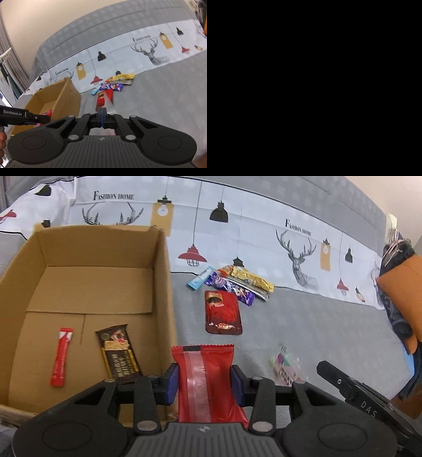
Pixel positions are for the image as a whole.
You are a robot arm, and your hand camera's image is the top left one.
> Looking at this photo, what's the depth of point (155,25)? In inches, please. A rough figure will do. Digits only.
19
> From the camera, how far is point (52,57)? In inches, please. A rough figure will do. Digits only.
27
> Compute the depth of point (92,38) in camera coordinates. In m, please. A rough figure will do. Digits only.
0.60
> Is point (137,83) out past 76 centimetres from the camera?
no
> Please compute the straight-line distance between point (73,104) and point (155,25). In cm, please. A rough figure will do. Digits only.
71
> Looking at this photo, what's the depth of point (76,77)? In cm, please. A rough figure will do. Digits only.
66
